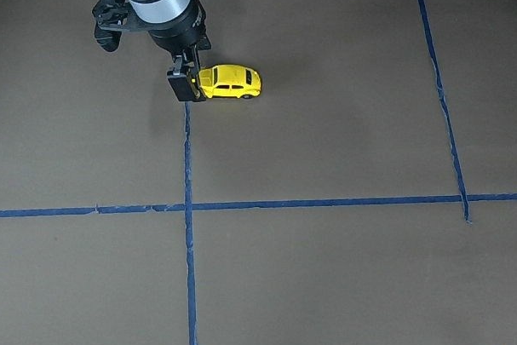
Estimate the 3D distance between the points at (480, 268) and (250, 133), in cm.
37.4
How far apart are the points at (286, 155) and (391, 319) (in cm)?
26.7
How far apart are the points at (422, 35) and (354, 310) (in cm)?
46.6
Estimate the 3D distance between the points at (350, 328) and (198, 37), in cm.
43.3
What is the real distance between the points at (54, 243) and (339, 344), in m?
0.405
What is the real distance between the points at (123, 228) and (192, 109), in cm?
20.7
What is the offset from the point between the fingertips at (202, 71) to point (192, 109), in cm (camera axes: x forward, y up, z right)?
0.2, -5.7, -1.4
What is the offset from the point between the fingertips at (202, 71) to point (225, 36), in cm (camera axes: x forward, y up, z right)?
6.2, 6.5, 3.4
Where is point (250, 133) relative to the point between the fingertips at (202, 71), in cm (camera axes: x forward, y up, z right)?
-0.8, -9.3, 7.3
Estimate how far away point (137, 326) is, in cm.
76.6
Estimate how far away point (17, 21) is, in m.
0.951
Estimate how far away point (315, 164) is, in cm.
87.1
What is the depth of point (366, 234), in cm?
83.0
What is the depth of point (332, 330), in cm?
77.3
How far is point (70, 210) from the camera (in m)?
0.821
